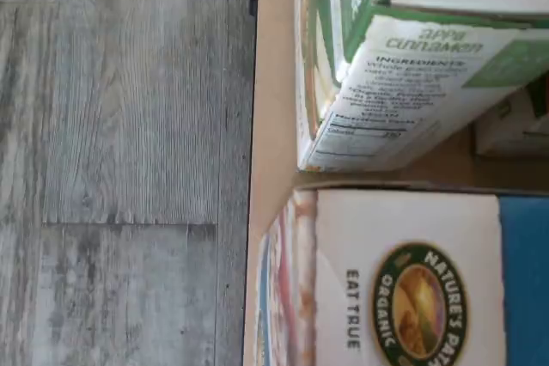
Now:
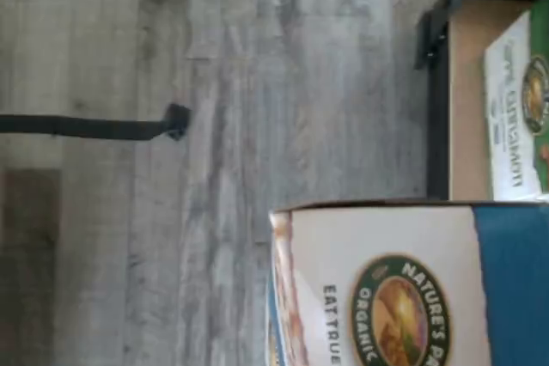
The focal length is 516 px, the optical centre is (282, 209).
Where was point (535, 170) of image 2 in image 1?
[304, 107]
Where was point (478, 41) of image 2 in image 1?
out of view
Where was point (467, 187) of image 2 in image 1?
[270, 145]
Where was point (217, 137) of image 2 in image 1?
[6, 94]
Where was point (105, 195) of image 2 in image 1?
out of view
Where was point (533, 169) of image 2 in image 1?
[303, 106]
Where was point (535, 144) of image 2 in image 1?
[303, 71]
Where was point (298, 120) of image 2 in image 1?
[106, 74]
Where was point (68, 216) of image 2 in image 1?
out of view
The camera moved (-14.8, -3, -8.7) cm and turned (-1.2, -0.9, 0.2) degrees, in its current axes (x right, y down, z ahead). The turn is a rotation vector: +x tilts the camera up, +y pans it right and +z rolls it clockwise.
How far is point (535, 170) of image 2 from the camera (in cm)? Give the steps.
Same point in image 1: (304, 107)
Lens distortion: small
Corrected for the turn = (304, 107) rotated by (1.2, 0.9, -0.2) degrees = (312, 96)
Parallax in x = 312 − 535 = -223 px
Pixels from centre = 312 − 282 = 30 px
Depth = (focal length × move right − pixels from centre × move ahead) ÷ parallax = (516 × (-14.8) − 30 × (-8.7)) ÷ (-223) = (-7636.8 − (-261)) ÷ (-223) = -7375.8 ÷ (-223) = 33.1 cm
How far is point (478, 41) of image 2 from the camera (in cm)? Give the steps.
Same point in image 1: out of view, so can't triangulate
Estimated depth ≈ 42.1 cm
